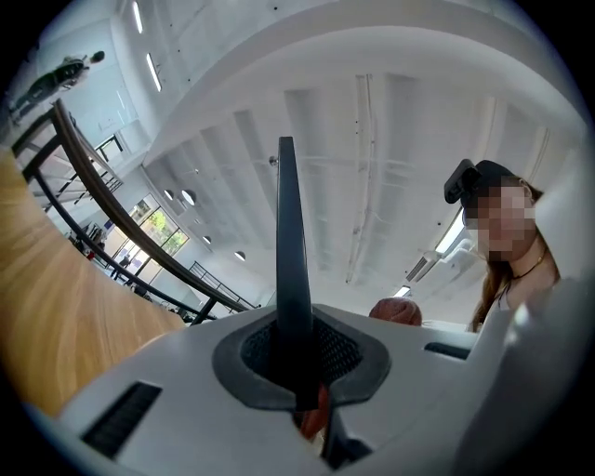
- Point (302, 194) — depth in meters? Roughly is fine. Answer in JSON.
- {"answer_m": 3.4}
- What distance is point (271, 150) from the camera at in meters? Roughly is fine. Answer in JSON.
- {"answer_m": 3.0}
- Camera distance of point (191, 161) in meters? Roughly is fine. Answer in JSON.
- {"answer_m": 4.4}
- Is point (350, 306) at less than 2.7 meters from the camera? Answer in JSON.
- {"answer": false}
- Tell me the distance from the camera to point (381, 184). Use meters. Roughly is fine. Answer in JSON.
- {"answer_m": 2.2}
